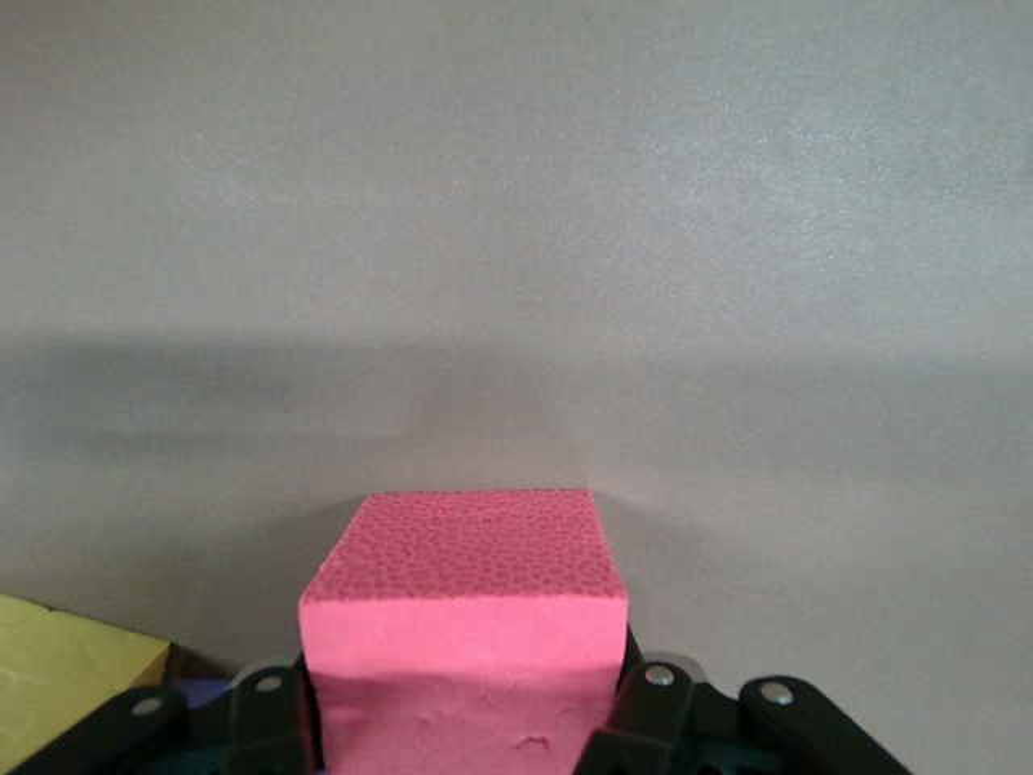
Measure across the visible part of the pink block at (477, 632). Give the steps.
Physical size ≈ 5.7 cm
Edges: (302, 632), (625, 632)
Size in the image = 625 - 302 = 323 px
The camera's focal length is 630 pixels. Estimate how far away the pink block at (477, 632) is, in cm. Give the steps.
Distance from the camera = focal length · physical size / size in the image = 630 · 5.7 / 323 = 11.1 cm
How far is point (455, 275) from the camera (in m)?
0.15
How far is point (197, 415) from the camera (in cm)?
16.1
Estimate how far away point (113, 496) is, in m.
0.17
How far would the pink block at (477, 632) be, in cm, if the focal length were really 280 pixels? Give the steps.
Distance from the camera = focal length · physical size / size in the image = 280 · 5.7 / 323 = 4.9 cm
